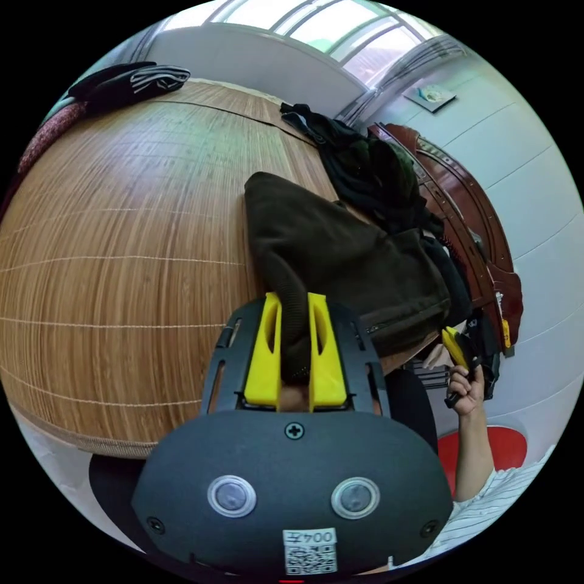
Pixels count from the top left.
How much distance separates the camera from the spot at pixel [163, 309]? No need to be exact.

14 centimeters

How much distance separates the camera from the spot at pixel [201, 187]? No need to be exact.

21 centimeters

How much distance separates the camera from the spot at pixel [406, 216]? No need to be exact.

50 centimeters

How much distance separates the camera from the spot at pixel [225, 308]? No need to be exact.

18 centimeters

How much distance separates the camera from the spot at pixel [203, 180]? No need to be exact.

21 centimeters

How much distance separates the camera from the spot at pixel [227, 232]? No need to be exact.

21 centimeters

